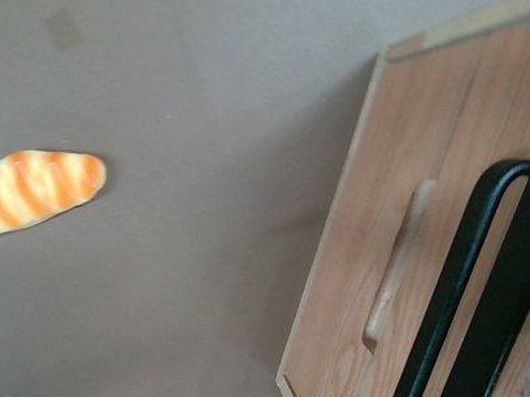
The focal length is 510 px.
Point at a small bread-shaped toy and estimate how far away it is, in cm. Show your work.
Location: (34, 184)
Opposite edges: (12, 153), (42, 221)
Apparent size = sqrt((42 - 12)**2 + (221 - 153)**2) = 74 px
Physical size ~ 6.3 cm
Distance = focal length * physical size / apparent size = 510 * 6.3 / 74 = 43.4 cm
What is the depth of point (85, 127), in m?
0.450
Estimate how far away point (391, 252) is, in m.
0.355
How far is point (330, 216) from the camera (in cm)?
48.2
